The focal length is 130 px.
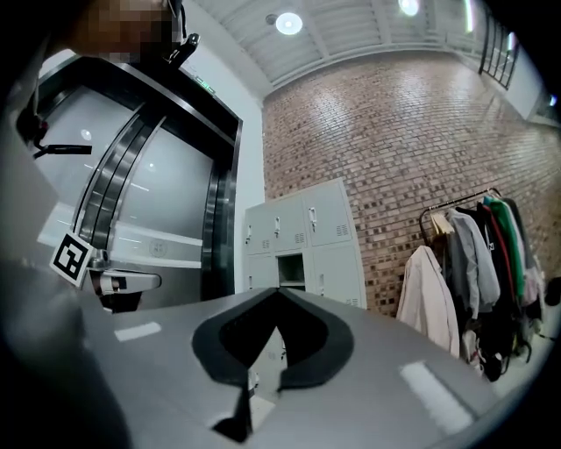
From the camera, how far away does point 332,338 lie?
4.3cm

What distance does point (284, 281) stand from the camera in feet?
3.09

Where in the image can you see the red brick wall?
[403,149]
